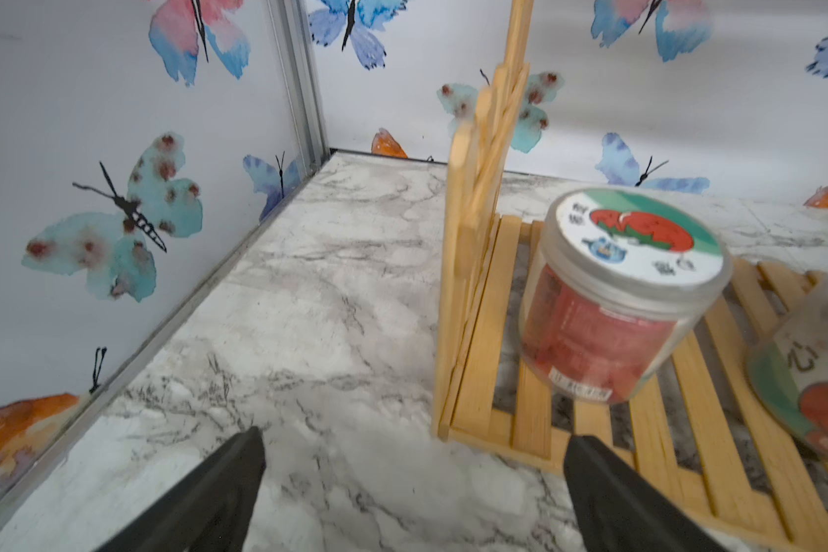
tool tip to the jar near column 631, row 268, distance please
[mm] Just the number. 115
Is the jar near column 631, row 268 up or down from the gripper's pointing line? up
